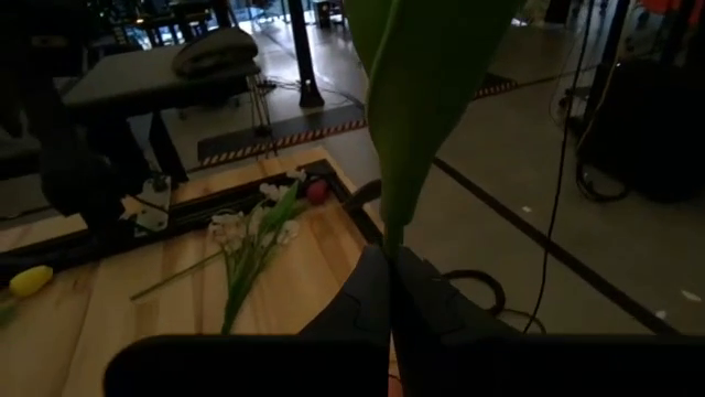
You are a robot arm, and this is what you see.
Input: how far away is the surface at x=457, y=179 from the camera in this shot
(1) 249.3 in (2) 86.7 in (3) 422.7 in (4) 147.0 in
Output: (2)
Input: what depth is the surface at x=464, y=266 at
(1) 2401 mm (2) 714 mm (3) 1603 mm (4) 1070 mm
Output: (3)
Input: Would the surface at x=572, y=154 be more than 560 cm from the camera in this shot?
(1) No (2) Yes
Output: (1)
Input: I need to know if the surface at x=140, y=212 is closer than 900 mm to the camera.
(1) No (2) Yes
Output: (2)
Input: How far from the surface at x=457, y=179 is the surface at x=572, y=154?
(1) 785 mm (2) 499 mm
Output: (1)
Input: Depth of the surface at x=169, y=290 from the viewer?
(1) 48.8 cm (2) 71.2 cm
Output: (1)
